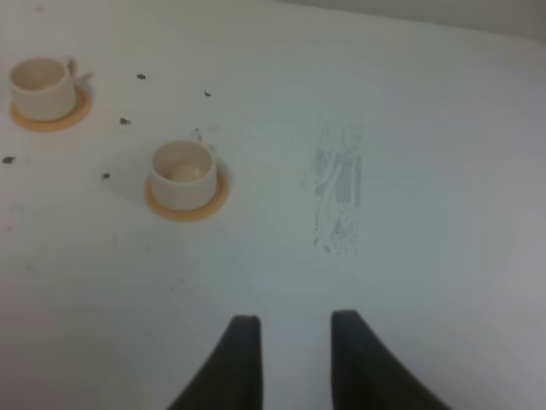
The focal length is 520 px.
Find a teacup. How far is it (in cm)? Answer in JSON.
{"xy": [43, 80], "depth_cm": 51.4}
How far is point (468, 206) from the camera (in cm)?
49.0
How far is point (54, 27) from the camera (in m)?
0.616
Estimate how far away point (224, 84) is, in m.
0.576
